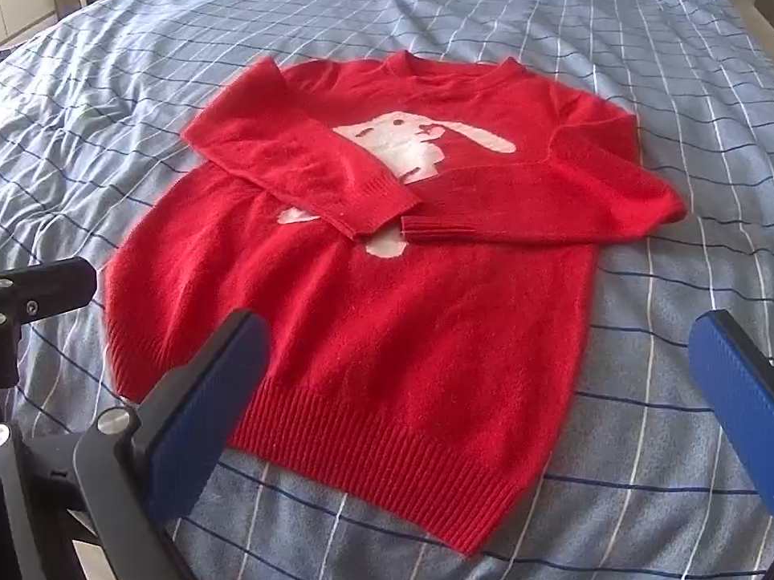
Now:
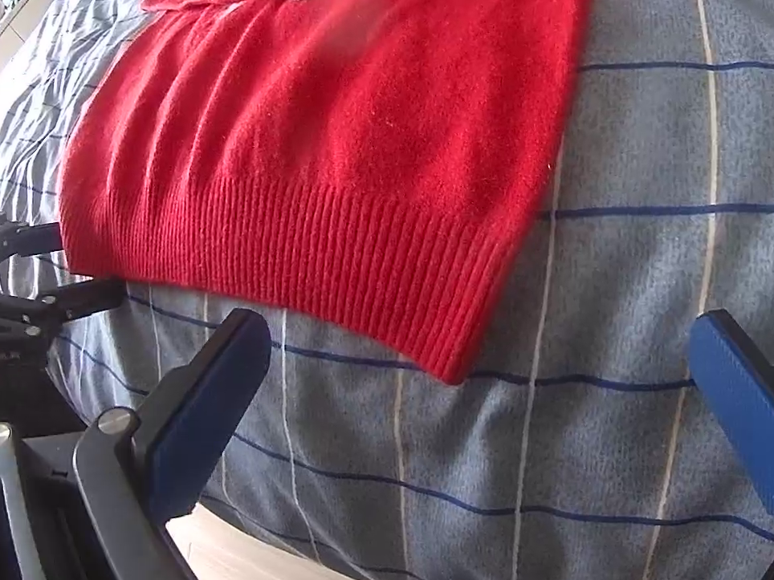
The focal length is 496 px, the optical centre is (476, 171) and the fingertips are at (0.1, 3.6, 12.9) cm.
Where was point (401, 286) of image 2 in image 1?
[445, 499]
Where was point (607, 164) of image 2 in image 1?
[579, 454]
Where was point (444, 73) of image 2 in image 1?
[492, 376]
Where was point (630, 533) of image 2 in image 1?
out of view
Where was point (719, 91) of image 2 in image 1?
[647, 421]
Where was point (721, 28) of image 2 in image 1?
[658, 379]
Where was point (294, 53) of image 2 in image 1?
[375, 314]
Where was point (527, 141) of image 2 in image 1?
[539, 435]
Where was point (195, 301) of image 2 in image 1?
[259, 466]
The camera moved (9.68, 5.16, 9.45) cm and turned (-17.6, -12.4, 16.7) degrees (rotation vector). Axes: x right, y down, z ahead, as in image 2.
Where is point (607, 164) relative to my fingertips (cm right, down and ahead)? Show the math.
Same point in image 1: (579, 454)
Lens distortion: too large to triangulate
Depth ≈ 14.6 cm
Right of the camera = (x - centre x) · depth / focal length = (607 - 476) · 14.6 / 496 = 3.9 cm
Down from the camera = (y - centre y) · depth / focal length = (164 - 171) · 14.6 / 496 = -0.2 cm
Offset = (right, down, depth) - fingertips = (3.9, -0.2, 14.6) - (0.1, 3.6, 12.9) = (3.8, -3.8, 1.7) cm
Between the fingers? no
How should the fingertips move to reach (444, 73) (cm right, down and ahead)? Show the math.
Same point in image 1: (492, 376)
Lens distortion: small
Corrected for the turn = (492, 376) rotated by (17.6, 12.4, -16.7) degrees = (632, 191)
Shift in x = 632 - 444 = 188 px
Pixels from centre = 632 - 476 = 156 px
Depth = (focal length · move right - pixels from centre · move ahead) / shift = (496 · 9.68 - 156 · 9.45) / 188 = (4801.28 - 1474.2) / 188 = 3327.08 / 188 = 17.7 cm
Right of the camera = (x - centre x) · depth / focal length = (444 - 476) · 17.7 / 496 = -1.1 cm
Down from the camera = (y - centre y) · depth / focal length = (73 - 171) · 17.7 / 496 = -3.5 cm
Offset = (right, down, depth) - fingertips = (-1.1, -3.5, 17.7) - (0.1, 3.6, 12.9) = (-1.2, -7.1, 4.8) cm
Between the fingers? no
